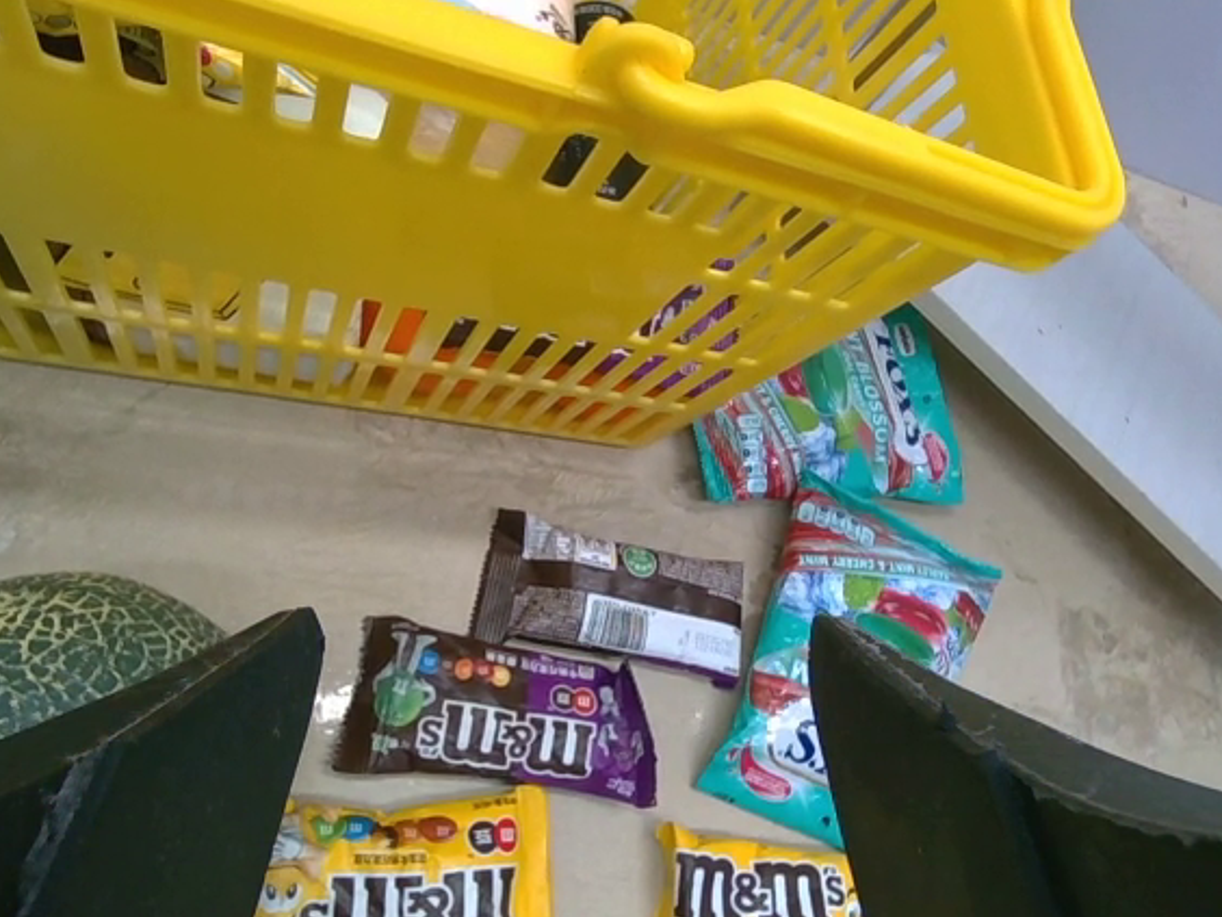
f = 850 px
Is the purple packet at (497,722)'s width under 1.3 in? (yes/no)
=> no
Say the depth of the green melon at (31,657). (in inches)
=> ~7.8 in
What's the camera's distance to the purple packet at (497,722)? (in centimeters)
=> ~33.4 cm
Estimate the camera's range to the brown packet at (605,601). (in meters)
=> ~0.371 m
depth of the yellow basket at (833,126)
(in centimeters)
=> ~18.5 cm
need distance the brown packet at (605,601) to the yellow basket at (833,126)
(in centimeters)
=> ~23.2 cm
